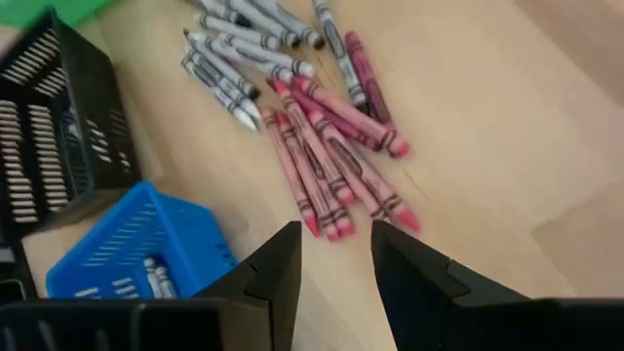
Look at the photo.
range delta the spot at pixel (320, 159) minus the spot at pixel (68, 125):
-4.2 inches
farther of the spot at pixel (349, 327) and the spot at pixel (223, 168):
the spot at pixel (223, 168)
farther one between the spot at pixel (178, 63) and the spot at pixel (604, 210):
the spot at pixel (178, 63)
